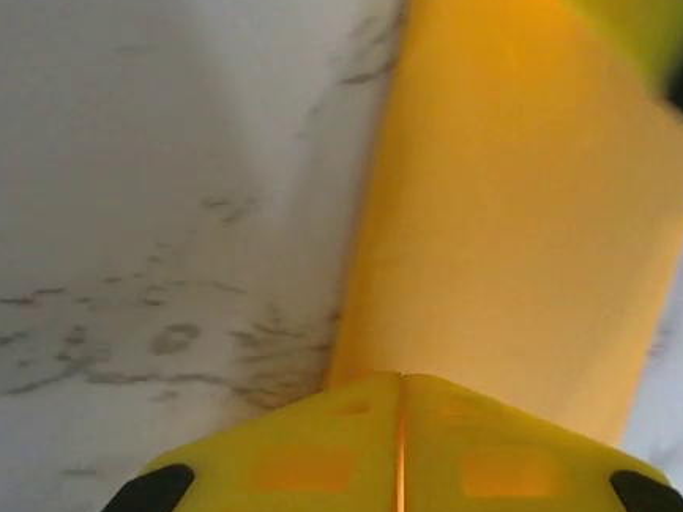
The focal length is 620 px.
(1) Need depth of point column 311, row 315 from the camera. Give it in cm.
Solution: Around 8.8 centimeters.
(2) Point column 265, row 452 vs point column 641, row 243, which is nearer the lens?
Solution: Point column 265, row 452.
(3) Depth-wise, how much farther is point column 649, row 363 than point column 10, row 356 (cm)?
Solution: Around 8.6 centimeters.
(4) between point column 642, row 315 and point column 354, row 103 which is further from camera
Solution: Point column 642, row 315.
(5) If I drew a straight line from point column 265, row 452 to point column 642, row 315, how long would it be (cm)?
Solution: Around 10.7 centimeters.
